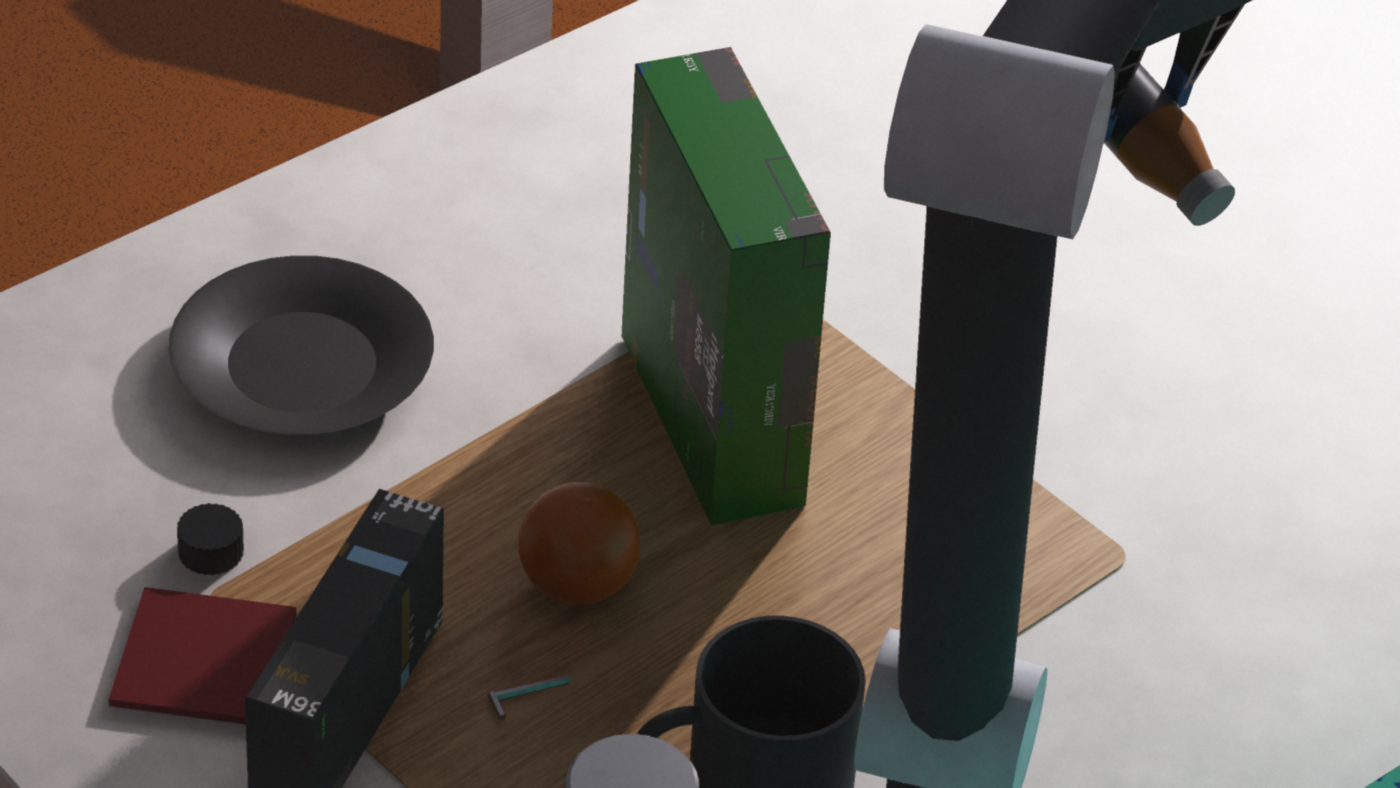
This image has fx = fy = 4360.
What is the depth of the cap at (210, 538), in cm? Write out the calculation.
Physical span ≈ 4.0 cm
Opposite edges: (210, 503), (210, 574)
Span in pixels = 574 - 503 = 71 px
Depth = focal length * physical span / span in pixels = 4360 * 4.0 / 71 = 245.6 cm
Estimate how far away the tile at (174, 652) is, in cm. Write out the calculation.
Physical span ≈ 7.6 cm
Opposite edges: (125, 646), (265, 664)
Span in pixels = sqrt((265 - 125)^2 + (664 - 646)^2) = 141 px
Depth = focal length * physical span / span in pixels = 4360 * 7.6 / 141 = 235.0 cm
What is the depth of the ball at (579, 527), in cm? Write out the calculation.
Physical span ≈ 6.6 cm
Opposite edges: (579, 482), (579, 604)
Span in pixels = 604 - 482 = 122 px
Depth = focal length * physical span / span in pixels = 4360 * 6.6 / 122 = 235.9 cm
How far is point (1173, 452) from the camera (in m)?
2.500
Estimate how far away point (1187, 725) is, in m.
2.346
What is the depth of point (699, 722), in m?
2.242
